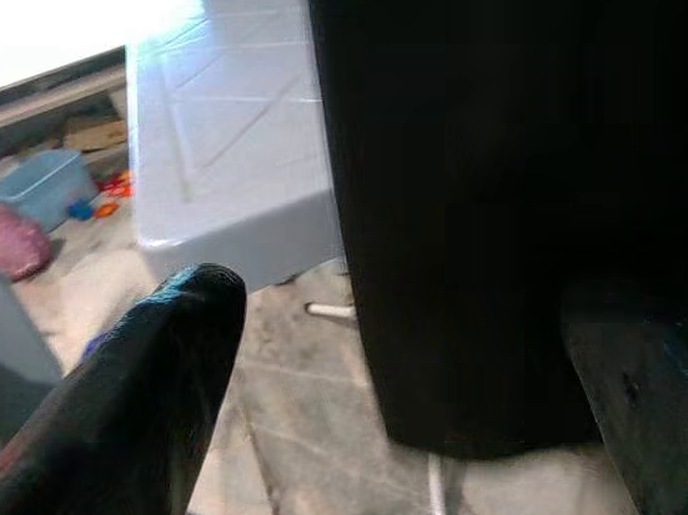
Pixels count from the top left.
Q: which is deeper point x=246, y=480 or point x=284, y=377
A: Point x=284, y=377.
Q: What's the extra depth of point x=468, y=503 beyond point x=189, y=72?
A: 0.381 m.
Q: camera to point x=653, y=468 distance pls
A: 0.067 m.
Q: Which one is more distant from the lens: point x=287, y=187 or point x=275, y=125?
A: Point x=275, y=125.
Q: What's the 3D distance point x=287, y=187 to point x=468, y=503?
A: 0.758 m.
